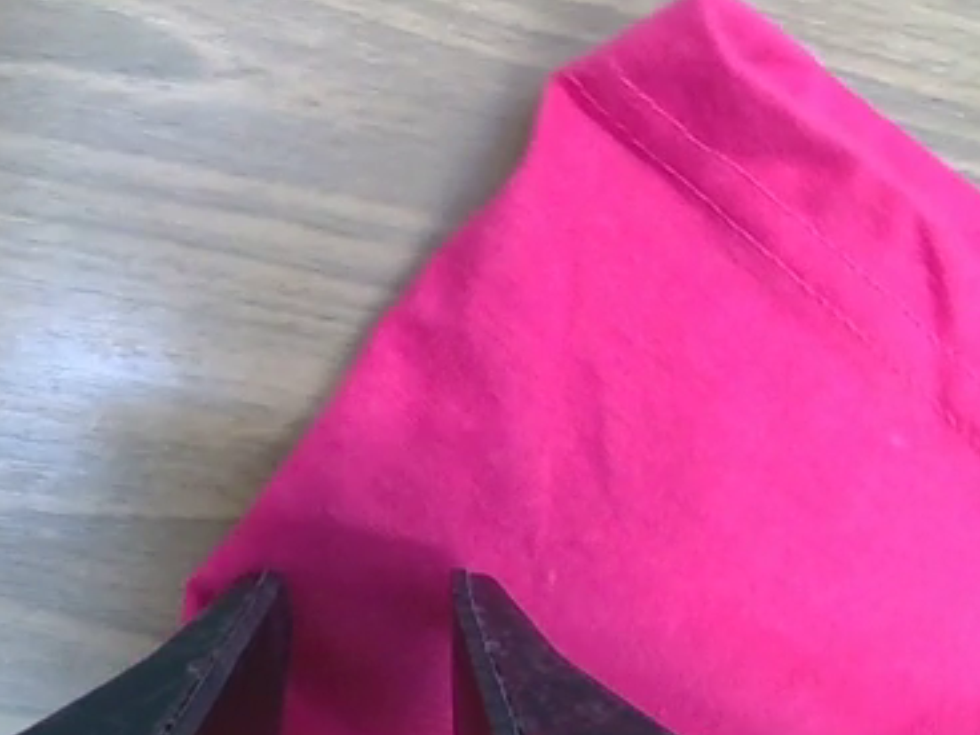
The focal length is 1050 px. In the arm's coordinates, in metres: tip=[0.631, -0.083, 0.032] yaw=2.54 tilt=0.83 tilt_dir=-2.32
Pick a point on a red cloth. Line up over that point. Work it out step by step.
Red cloth: at (810, 448)
Going straight down, the gripper lands at: (364, 587)
Gap right in the image ≈ 0.070 m
Gap up in the image ≈ 0.019 m
Image right, in the arm's axes = (cos(yaw), sin(yaw)) = (cos(2.54), sin(2.54)) = (-0.824, 0.566)
Image up, in the arm's axes = (-sin(yaw), cos(yaw)) = (-0.566, -0.824)
Move = gap right × image right + gap up × image up = 0.070 × (-0.824, 0.566) + 0.019 × (-0.566, -0.824) = (-0.068, 0.024) m
Target = tip + move = (0.631, -0.083) + (-0.068, 0.024) = (0.563, -0.059) m
Distance to move = √((-0.068)² + 0.024²) = 0.072 m
Lined up already (within 0.02 m)? 0.072 ≥ 0.02, so no
